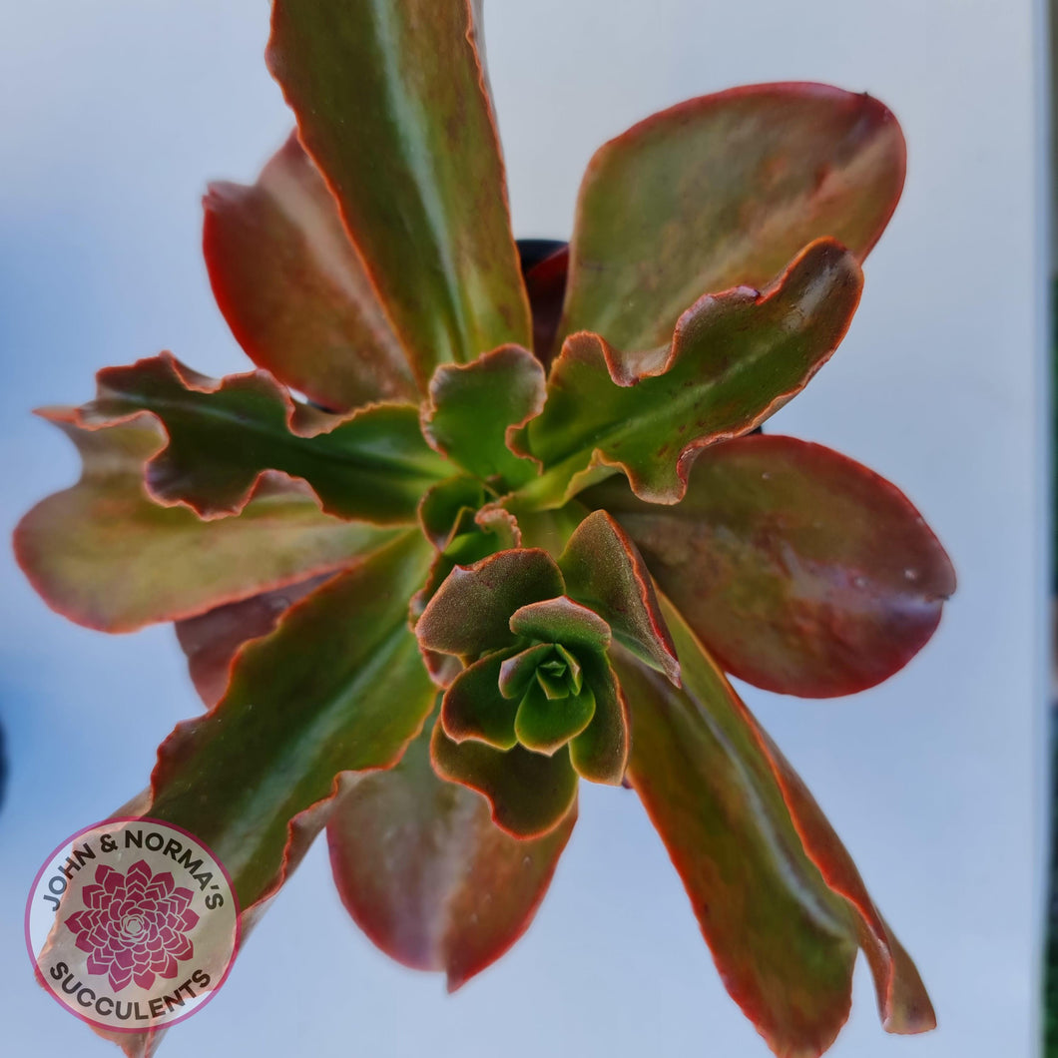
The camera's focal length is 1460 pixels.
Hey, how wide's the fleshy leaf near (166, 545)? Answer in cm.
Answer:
I'd say 3.5 centimeters.
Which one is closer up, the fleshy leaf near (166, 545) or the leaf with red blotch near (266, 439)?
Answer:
The leaf with red blotch is closest.
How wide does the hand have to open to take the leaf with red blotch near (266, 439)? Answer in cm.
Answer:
Looks like 2.1 centimeters.
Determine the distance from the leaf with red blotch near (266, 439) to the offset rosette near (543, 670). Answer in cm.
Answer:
About 5.8 centimeters, straight-line.
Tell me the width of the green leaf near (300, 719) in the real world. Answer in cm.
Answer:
3.0 centimeters wide.
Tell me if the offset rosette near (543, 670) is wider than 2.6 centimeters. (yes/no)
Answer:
Yes.
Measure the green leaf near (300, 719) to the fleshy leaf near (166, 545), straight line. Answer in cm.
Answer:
Around 5.0 centimeters.
